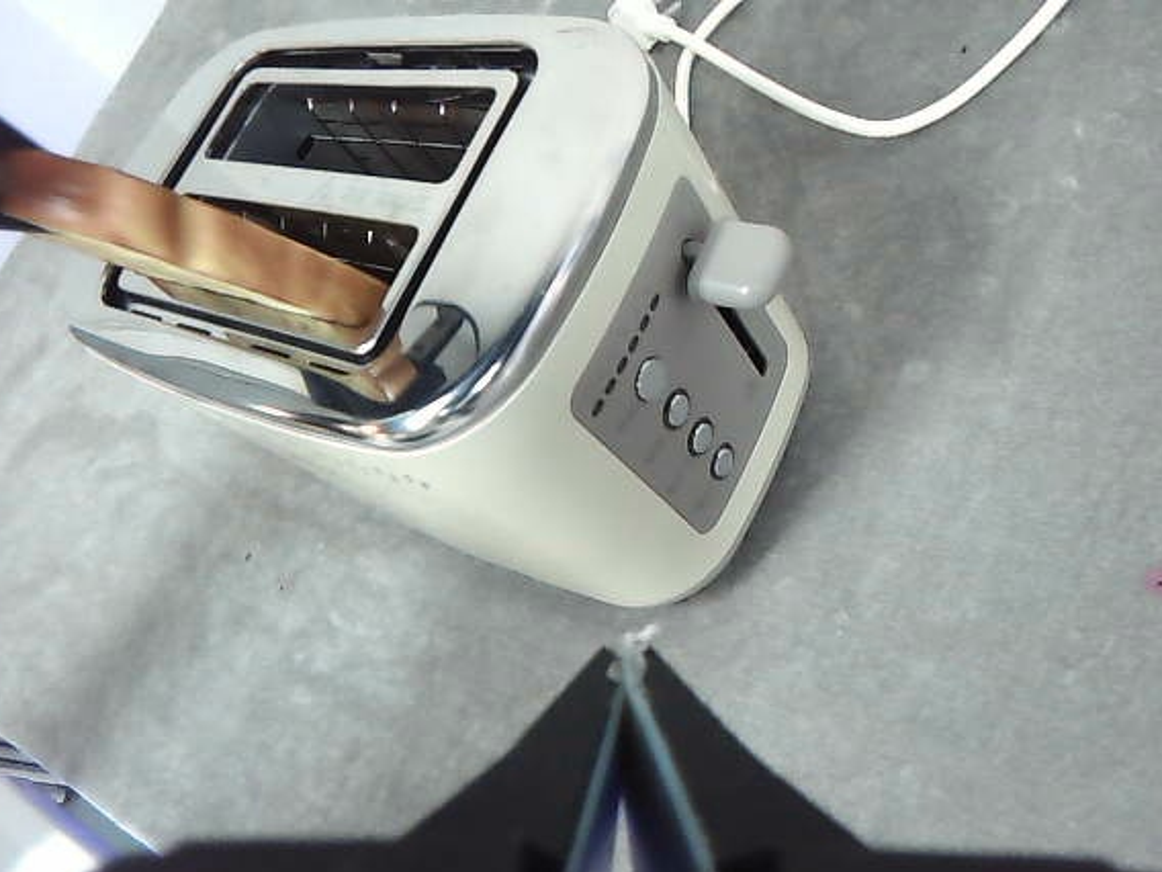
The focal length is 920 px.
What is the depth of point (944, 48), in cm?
45.5
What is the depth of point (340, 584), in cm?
49.2
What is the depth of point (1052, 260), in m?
0.39
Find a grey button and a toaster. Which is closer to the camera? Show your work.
Grey button: pixel (725, 461), depth ≈ 34.4 cm
Toaster: pixel (569, 389), depth ≈ 26.6 cm
Comparison: 26.6 < 34.4
Answer: toaster
